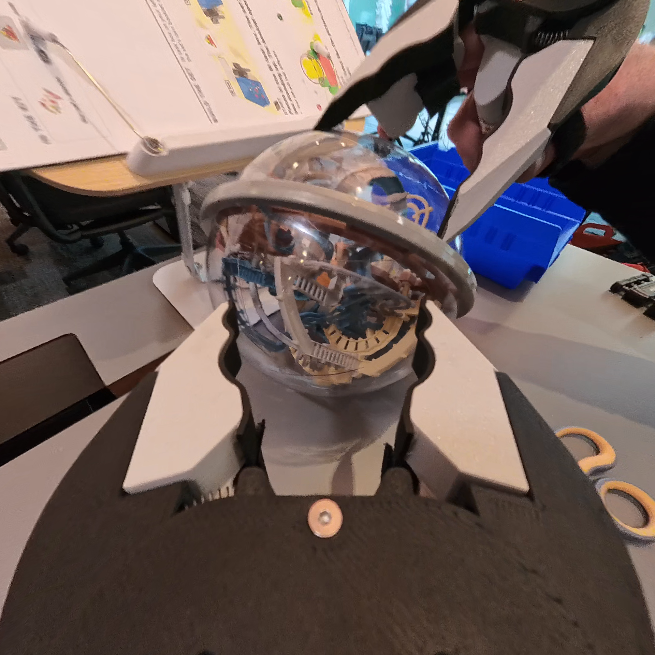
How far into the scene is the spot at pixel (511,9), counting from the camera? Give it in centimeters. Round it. 14 cm
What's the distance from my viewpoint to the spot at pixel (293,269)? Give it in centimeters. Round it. 14 cm
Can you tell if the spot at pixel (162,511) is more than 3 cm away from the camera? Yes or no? yes
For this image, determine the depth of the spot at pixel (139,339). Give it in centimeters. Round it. 30 cm
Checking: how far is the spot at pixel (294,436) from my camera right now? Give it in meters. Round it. 0.24 m
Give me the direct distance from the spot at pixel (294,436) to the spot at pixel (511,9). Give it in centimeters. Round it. 30 cm
